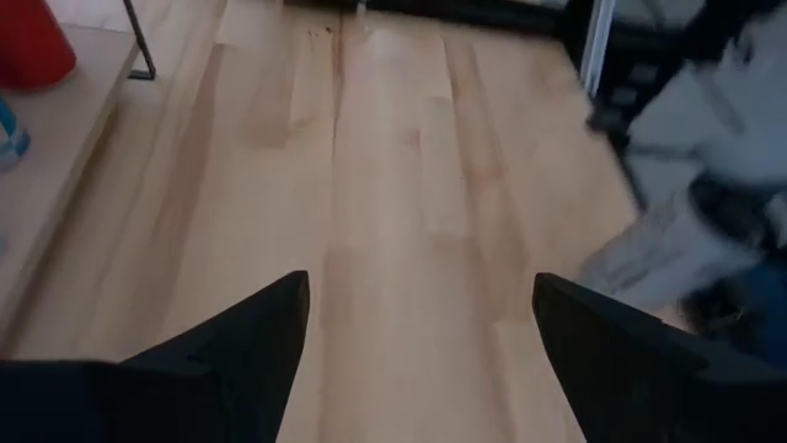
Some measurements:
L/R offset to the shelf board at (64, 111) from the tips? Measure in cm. Left by 26.7 cm.
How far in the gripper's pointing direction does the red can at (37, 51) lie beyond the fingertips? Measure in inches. 8.5 in.
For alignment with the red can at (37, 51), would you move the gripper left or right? Left.
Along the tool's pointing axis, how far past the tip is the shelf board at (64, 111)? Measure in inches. 8.6 in.
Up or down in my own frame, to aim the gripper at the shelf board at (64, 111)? Up.
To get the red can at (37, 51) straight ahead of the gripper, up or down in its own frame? Up.
